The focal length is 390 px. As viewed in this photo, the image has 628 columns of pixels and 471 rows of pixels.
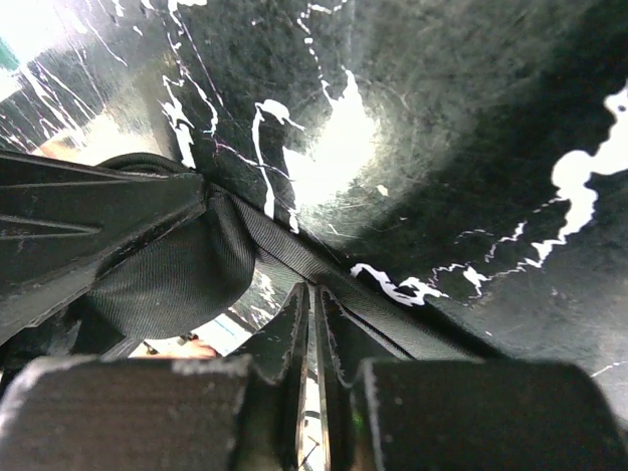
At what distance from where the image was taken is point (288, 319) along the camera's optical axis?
10.5 cm

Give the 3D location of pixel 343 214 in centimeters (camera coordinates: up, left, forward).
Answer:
(0.5, -0.7, 10.1)

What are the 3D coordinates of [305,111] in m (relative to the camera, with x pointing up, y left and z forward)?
(0.025, 0.002, 0.079)

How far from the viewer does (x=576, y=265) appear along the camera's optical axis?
6.6 centimetres

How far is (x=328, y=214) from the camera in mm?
105

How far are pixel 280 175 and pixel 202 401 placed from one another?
0.079 m

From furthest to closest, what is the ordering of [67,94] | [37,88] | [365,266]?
1. [37,88]
2. [67,94]
3. [365,266]

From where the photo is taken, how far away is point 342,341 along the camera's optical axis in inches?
3.52

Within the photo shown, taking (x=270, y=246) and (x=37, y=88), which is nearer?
(x=270, y=246)

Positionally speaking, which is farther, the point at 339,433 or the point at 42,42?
the point at 42,42

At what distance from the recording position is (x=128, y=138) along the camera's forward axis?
0.519 feet

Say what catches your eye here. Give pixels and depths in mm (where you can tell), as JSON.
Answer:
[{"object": "roll", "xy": [182, 275], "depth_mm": 133}, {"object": "tie strip", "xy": [393, 320]}]

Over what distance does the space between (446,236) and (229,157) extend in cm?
6.6

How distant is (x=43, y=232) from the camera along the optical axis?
11.8 centimetres

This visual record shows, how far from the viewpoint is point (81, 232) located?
11.9cm

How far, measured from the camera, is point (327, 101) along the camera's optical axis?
7.3 centimetres

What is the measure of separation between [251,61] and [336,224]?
0.153 ft

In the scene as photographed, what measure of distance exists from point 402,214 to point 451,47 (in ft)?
0.130
